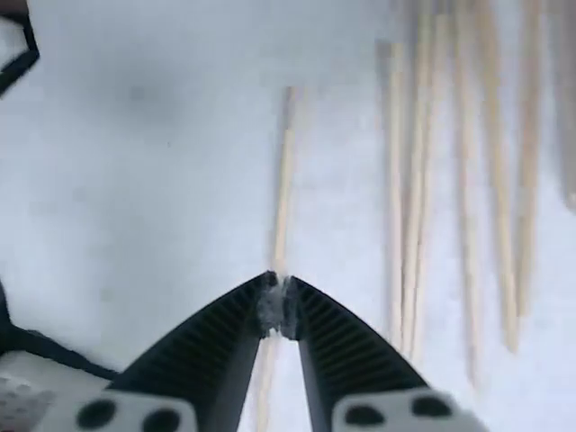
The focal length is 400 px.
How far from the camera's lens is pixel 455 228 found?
21.2 cm

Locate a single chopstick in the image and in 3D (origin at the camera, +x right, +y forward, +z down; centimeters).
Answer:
[285,172], at (-0.6, 20.5, -2.2)

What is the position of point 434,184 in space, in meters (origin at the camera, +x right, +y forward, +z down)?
(0.069, 0.205, -0.016)

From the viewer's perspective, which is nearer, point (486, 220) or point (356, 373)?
point (356, 373)

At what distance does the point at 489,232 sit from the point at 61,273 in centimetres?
22.8

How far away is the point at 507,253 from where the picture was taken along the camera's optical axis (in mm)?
216

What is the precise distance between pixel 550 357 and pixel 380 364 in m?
0.197

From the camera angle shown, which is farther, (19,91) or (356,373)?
(19,91)

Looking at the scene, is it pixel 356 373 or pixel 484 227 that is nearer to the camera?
pixel 356 373

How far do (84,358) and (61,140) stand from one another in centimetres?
12.2

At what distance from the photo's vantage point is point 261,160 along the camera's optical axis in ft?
0.670

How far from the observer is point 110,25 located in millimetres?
182

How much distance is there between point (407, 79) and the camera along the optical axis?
19.0 cm

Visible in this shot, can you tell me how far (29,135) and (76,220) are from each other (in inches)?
1.85

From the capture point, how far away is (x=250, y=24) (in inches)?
7.29

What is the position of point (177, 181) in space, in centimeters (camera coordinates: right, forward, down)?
(-6.1, 20.8, -1.8)

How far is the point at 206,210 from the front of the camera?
21.4 centimetres

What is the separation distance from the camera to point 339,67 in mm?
190
